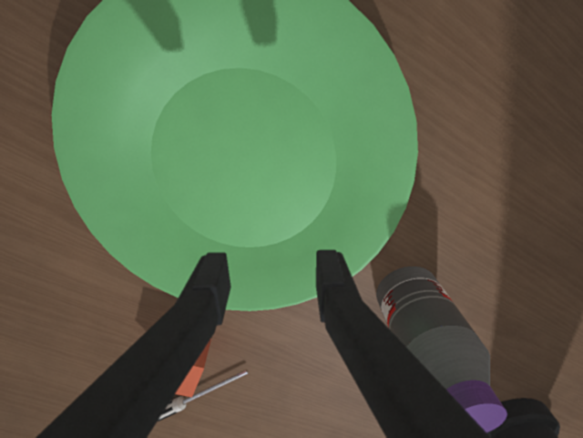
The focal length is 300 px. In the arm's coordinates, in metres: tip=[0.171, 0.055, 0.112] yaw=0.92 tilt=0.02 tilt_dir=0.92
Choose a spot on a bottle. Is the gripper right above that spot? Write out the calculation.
Bottle: pixel (441, 340)
Spot straight below the gripper: (275, 186)
Error right in the image ≈ 0.098 m
Error up in the image ≈ -0.076 m
Image right, in the arm's axes = (cos(yaw), sin(yaw)) = (cos(0.92), sin(0.92)) = (0.606, 0.796)
Image up, in the arm's axes = (-sin(yaw), cos(yaw)) = (-0.796, 0.606)
Move = error right × image right + error up × image up = 0.098 × (0.606, 0.796) + (-0.076) × (-0.796, 0.606) = (0.120, 0.032) m
Target = tip + move = (0.171, 0.055) + (0.120, 0.032) = (0.291, 0.087) m
Length of the move = √(0.120² + 0.032²) = 0.124 m
Lined up (within 0.02 m)? 0.124 ≥ 0.02, so no
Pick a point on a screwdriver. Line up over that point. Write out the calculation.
Screwdriver: pixel (181, 400)
Spot straight below the gripper: (275, 186)
Error right in the image ≈ -0.103 m
Error up in the image ≈ -0.226 m
Image right, in the arm's axes = (cos(yaw), sin(yaw)) = (cos(0.92), sin(0.92)) = (0.606, 0.796)
Image up, in the arm's axes = (-sin(yaw), cos(yaw)) = (-0.796, 0.606)
Move = error right × image right + error up × image up = -0.103 × (0.606, 0.796) + (-0.226) × (-0.796, 0.606) = (0.117, -0.219) m
Target = tip + move = (0.171, 0.055) + (0.117, -0.219) = (0.288, -0.164) m
Length of the move = √(0.117² + (-0.219)²) = 0.248 m
Already lined up (within 0.02 m)? 0.248 ≥ 0.02, so no
